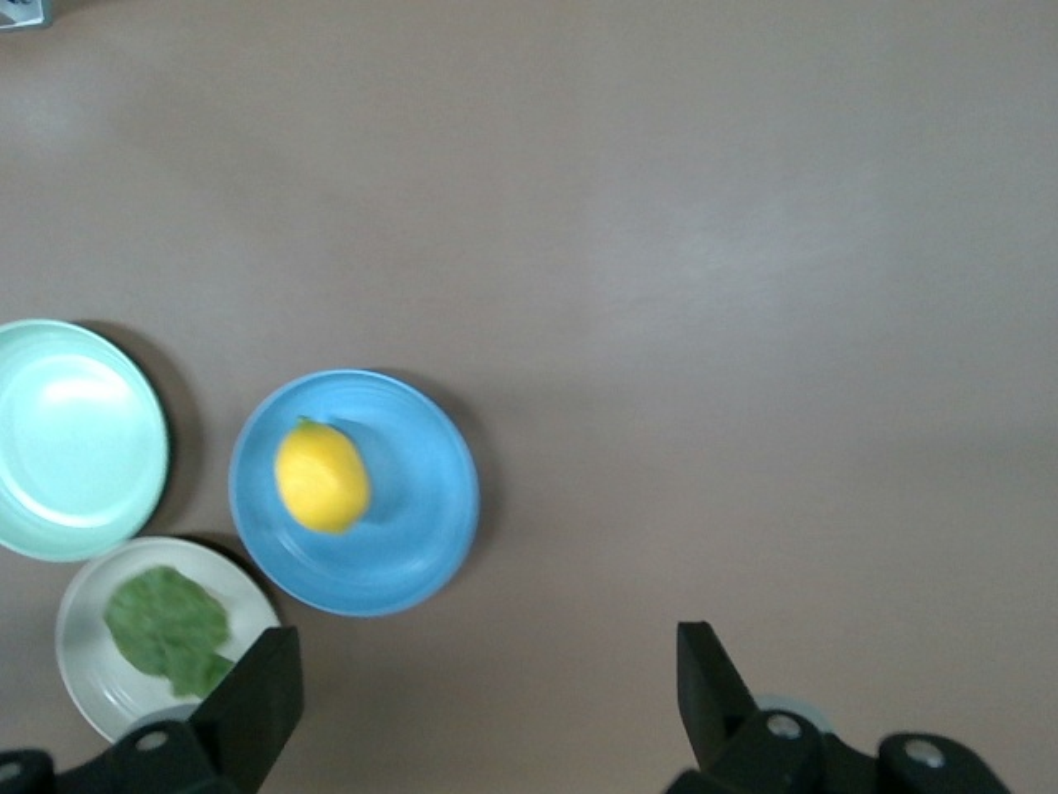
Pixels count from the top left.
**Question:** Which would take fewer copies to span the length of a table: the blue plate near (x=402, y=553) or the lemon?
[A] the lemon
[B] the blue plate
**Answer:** B

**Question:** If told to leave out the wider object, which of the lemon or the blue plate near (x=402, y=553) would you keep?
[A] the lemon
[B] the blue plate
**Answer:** A

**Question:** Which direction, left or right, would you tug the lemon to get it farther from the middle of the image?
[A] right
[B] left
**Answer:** B

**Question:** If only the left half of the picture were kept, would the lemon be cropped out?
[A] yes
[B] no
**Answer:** B

